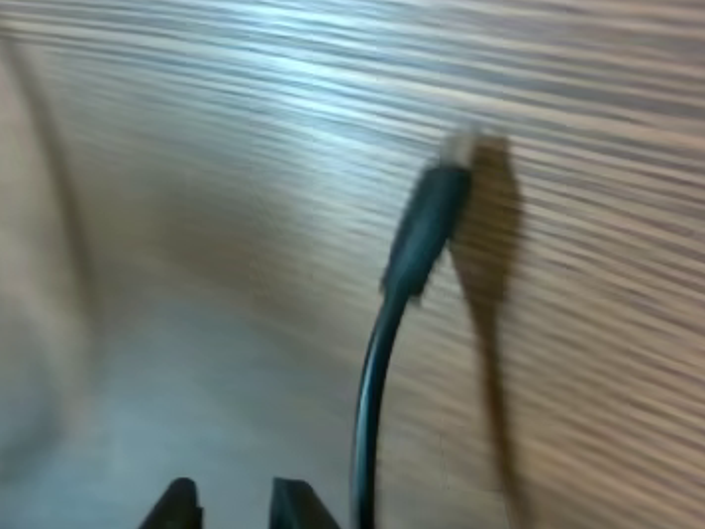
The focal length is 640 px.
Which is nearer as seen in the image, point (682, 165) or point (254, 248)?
point (682, 165)

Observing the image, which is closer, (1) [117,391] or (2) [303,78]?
(2) [303,78]

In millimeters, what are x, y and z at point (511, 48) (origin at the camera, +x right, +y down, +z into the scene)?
(23, -32, 101)

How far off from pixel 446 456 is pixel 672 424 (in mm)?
33

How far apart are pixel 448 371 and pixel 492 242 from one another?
0.022 metres

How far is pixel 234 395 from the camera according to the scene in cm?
12.8

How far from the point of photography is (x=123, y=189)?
139 millimetres

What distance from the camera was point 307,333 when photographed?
0.394 ft

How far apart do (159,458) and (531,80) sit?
10.6 centimetres

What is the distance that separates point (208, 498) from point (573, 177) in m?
0.094

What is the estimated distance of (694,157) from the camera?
9.2 centimetres

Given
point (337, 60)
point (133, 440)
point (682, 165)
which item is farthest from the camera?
point (133, 440)

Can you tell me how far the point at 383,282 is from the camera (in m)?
0.109

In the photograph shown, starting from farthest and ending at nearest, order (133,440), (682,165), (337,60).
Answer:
(133,440), (337,60), (682,165)

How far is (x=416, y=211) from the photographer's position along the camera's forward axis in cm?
10.3

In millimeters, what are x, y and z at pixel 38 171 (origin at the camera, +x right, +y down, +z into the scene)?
(-80, -24, 153)

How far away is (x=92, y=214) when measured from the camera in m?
0.145

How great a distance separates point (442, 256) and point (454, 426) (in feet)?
0.091

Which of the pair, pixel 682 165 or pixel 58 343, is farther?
pixel 58 343

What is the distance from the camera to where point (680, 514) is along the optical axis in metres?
0.095

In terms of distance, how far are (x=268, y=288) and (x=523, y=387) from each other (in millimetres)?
49

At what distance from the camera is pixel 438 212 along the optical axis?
101mm

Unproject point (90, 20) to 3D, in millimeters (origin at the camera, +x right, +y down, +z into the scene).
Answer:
(-61, -57, 142)
